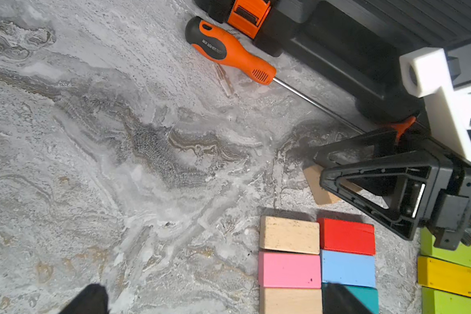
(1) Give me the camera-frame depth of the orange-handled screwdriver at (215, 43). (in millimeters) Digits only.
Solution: 296
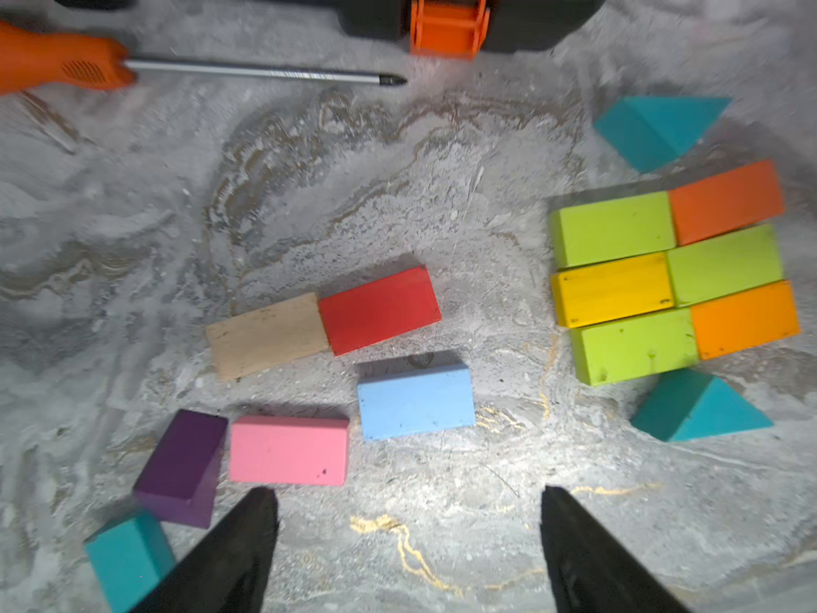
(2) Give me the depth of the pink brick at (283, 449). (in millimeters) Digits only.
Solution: 190
